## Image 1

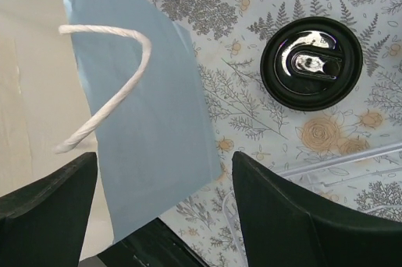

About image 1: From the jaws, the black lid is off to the right as seen in the photo.
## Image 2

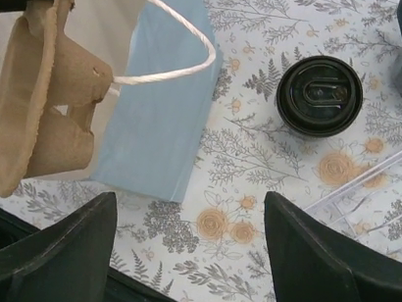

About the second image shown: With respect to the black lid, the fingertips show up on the left side of the frame.
